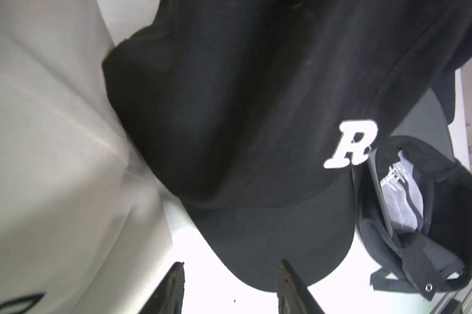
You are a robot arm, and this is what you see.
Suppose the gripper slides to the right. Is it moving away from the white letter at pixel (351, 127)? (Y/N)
N.
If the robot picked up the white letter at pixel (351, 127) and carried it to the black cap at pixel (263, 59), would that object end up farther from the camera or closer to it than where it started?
closer
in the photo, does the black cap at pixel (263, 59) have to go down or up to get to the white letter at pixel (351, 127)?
down
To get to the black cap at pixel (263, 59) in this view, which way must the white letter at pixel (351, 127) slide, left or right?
left
